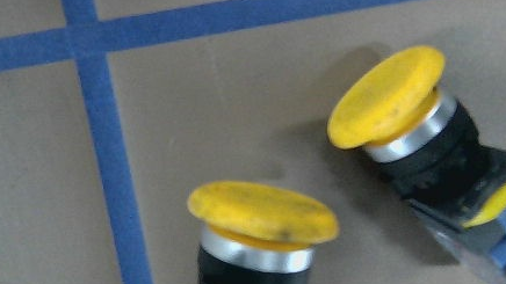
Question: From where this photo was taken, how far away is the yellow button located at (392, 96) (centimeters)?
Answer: It's 15.2 centimeters away.

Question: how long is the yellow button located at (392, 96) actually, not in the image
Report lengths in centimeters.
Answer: That's around 3.9 centimeters.

